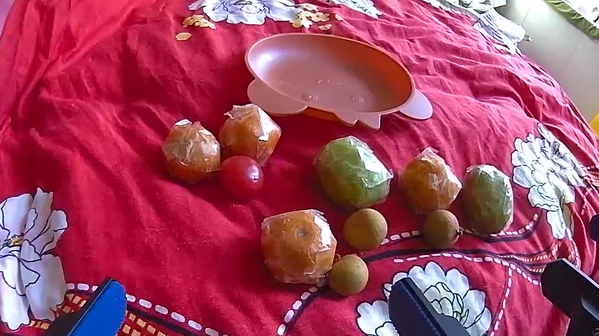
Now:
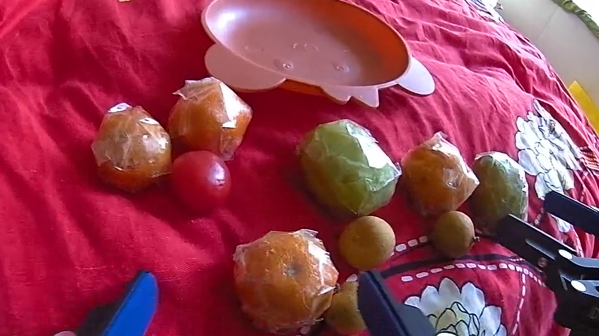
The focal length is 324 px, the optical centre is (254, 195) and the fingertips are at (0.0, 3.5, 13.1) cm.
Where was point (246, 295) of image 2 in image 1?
[268, 251]
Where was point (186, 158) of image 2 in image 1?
[231, 160]
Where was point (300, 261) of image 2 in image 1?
[307, 228]
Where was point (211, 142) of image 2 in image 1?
[250, 150]
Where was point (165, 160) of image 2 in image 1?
[216, 160]
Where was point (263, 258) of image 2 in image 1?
[281, 224]
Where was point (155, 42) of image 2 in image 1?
[208, 76]
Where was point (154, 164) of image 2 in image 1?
[208, 162]
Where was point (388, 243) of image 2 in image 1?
[380, 228]
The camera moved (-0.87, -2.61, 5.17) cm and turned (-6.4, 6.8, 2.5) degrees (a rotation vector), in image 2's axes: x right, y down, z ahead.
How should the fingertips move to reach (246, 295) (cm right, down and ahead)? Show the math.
In image 1: (268, 251)
Lens distortion: small
Corrected for the turn = (268, 251) rotated by (6.4, -6.8, -2.5) degrees = (231, 214)
Parallax in y = 214 - 295 = -81 px
Pixels from centre = 214 - 195 = 19 px
Depth = (focal length * move down - pixels from centre * move ahead) / parallax = (324 * (-2.61) - 19 * 5.17) / (-81) = (-845.64 - 98.23) / (-81) = -943.87 / (-81) = 11.7 cm
Right of the camera ≈ -0.3 cm
Down from the camera ≈ 3.8 cm
From the fingertips = (right, down, depth) - fingertips = (-0.3, 3.8, 11.7) - (0.0, 3.5, 13.1) = (-0.3, 0.3, -1.4) cm
Between the fingers? yes
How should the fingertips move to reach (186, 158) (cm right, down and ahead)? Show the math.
In image 1: (231, 160)
Lens distortion: small
Corrected for the turn = (231, 160) rotated by (6.4, -6.8, -2.5) degrees = (189, 124)
Parallax in y = 124 - 158 = -34 px
Pixels from centre = 124 - 195 = -71 px
Depth = (focal length * move down - pixels from centre * move ahead) / parallax = (324 * (-2.61) - (-71) * 5.17) / (-34) = (-845.64 - (-367.07)) / (-34) = -478.57 / (-34) = 14.1 cm
Right of the camera = (x - centre x) * depth / focal length = (186 - 254) * 14.1 / 324 = -3.0 cm
Down from the camera = (y - centre y) * depth / focal length = (158 - 195) * 14.1 / 324 = -1.6 cm
From the fingertips = (right, down, depth) - fingertips = (-3.0, -1.6, 14.1) - (0.0, 3.5, 13.1) = (-3.0, -5.1, 1.0) cm
Between the fingers? no
